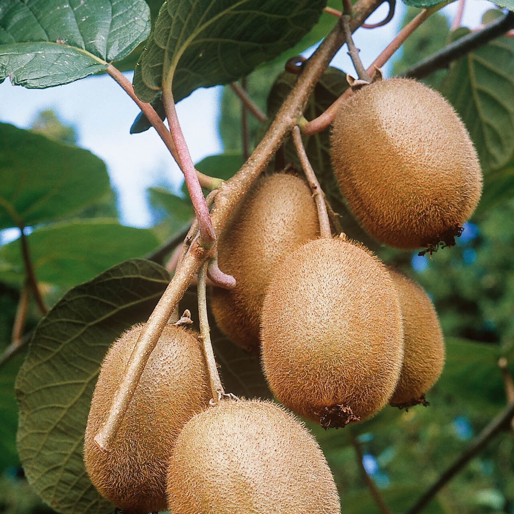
How much length does the fruit stalk @ column 207, row 337 have?
a. 4.7 cm
b. 2.6 cm

a. 4.7 cm

What's the distance from my viewpoint to the fruit stalk @ column 207, row 337?
a. 8.3 cm
b. 29.1 cm
c. 4.4 cm
d. 15.5 cm

b. 29.1 cm

The length of the dried brown sepal @ column 443, row 240 is what, in cm?

1.9 cm.

Edge to edge, how wide is the fruit stalk @ column 207, row 337, in cm?

0.3 cm.

Say the depth of the thin twig @ column 188, row 174.
a. 19.5 cm
b. 30.3 cm
c. 46.8 cm
d. 72.5 cm

b. 30.3 cm

Which is farther from the spot the photo was taken from, the fuzzy brown kiwi fruit @ column 332, row 332 or the dried brown sepal @ column 443, row 240?
a. the dried brown sepal
b. the fuzzy brown kiwi fruit

a. the dried brown sepal

Please work out how wide the thin twig @ column 188, row 174 is. (Unit: cm)

0.4 cm.

Tell me if the fuzzy brown kiwi fruit @ column 332, row 332 would slide into a 3 cm opening without touching the sides.
a. Yes
b. No

b. No

